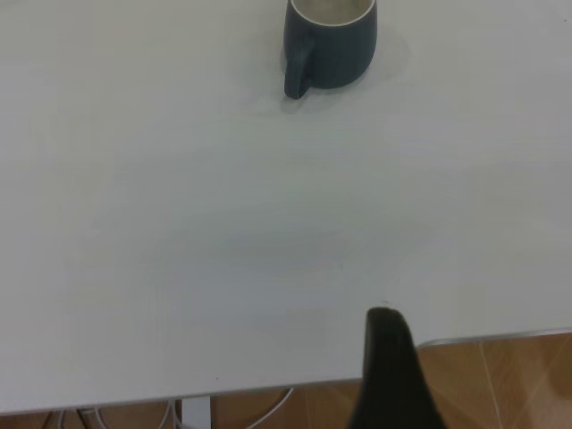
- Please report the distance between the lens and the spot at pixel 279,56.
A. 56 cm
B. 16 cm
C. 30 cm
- A
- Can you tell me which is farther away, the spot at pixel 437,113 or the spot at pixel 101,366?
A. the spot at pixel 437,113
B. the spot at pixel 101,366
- A
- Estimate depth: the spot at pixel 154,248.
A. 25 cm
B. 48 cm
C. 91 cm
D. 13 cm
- B
